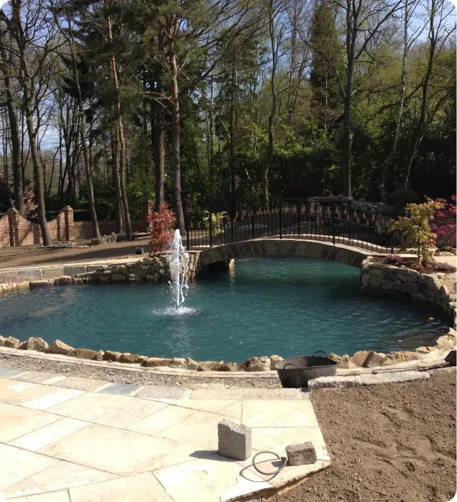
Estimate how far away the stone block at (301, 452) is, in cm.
301.4
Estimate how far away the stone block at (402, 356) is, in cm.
575.0
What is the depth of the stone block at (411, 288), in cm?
1041.4
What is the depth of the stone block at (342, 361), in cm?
557.4
